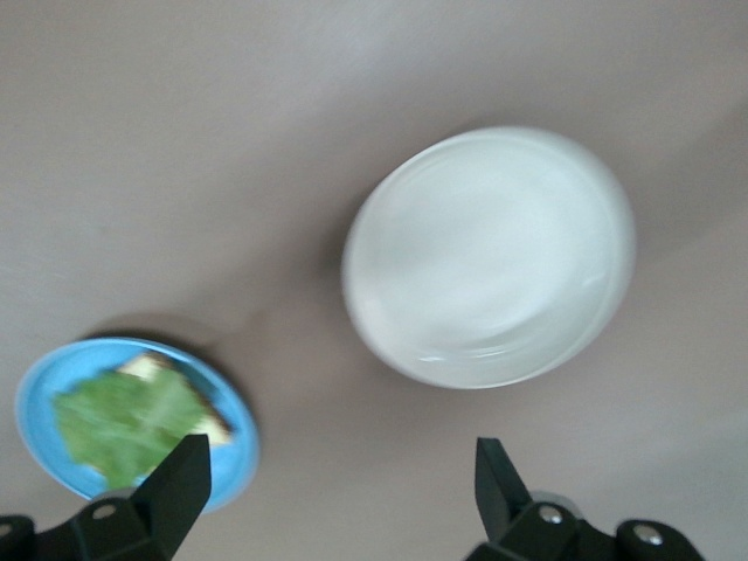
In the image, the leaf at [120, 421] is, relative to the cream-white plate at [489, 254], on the left.
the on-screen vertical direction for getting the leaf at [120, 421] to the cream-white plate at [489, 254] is up
